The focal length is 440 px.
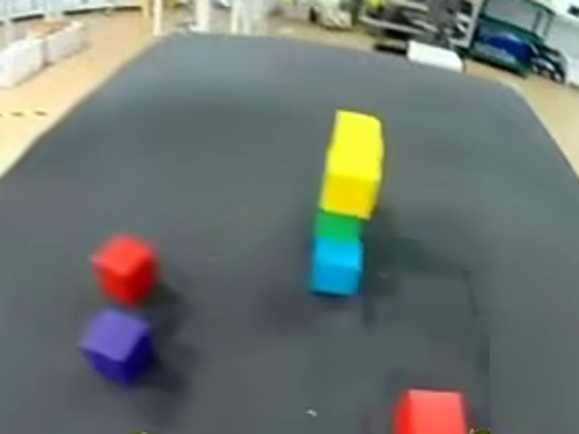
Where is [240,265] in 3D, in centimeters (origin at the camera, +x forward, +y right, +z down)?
(32.0, -3.6, 3.5)

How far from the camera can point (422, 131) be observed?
529 mm

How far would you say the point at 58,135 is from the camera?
0.459m

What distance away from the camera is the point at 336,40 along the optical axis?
3.400 metres

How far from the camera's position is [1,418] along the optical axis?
0.205m

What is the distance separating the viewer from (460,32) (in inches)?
137.14

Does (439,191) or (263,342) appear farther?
(439,191)

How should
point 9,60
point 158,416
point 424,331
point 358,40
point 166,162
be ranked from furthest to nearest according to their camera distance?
point 358,40, point 9,60, point 166,162, point 424,331, point 158,416

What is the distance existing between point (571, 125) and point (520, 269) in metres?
3.196

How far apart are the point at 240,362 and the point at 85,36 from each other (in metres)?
3.858

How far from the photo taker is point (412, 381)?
25.2cm

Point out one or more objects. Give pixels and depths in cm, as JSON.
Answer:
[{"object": "red cube", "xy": [431, 422], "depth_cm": 20.1}]

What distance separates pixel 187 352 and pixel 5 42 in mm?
4317

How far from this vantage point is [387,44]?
304.5cm

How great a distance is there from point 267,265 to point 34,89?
2790 millimetres

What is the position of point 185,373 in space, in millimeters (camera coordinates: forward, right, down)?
(246, -64, 92)

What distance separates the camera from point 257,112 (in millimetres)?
520

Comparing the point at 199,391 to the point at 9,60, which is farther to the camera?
the point at 9,60
